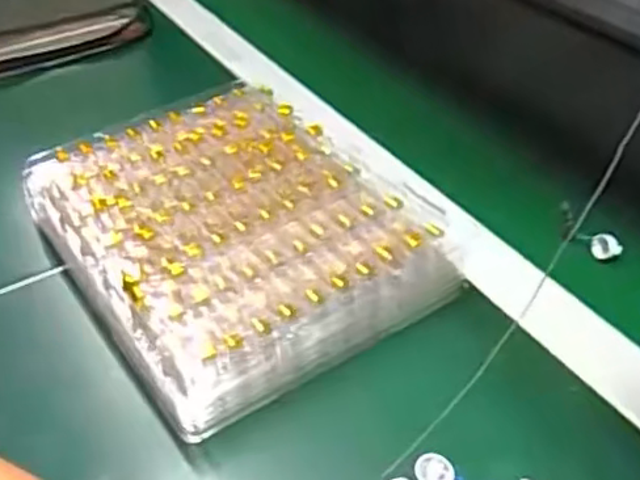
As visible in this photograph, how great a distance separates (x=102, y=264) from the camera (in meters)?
0.474

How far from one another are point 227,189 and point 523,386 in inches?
8.81

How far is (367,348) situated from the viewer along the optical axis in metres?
0.441

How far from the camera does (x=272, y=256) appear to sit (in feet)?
1.517

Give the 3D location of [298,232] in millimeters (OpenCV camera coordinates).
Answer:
(-13, -4, 479)

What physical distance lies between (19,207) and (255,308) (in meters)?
0.227

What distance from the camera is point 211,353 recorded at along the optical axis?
1.350 ft

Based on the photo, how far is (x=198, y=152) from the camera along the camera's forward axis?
554mm

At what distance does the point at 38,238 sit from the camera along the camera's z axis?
1.771 feet

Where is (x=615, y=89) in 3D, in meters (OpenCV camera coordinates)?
(0.274, -0.139, 0.739)

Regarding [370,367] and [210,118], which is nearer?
[370,367]

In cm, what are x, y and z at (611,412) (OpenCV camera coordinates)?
(15.5, 9.2, 42.3)

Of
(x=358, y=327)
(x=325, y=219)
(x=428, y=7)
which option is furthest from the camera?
(x=428, y=7)

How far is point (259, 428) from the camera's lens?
419 mm

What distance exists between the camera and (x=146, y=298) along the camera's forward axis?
43.8 centimetres

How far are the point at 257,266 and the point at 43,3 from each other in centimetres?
52.6

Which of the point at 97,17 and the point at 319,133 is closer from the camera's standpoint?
the point at 319,133

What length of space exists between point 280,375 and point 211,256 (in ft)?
0.293

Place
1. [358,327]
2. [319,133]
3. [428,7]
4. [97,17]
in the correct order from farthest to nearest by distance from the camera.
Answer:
[428,7], [97,17], [319,133], [358,327]

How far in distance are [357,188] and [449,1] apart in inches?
29.93

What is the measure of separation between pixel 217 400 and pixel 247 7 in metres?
0.826

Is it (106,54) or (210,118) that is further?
(106,54)

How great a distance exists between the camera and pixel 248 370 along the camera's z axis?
16.29 inches
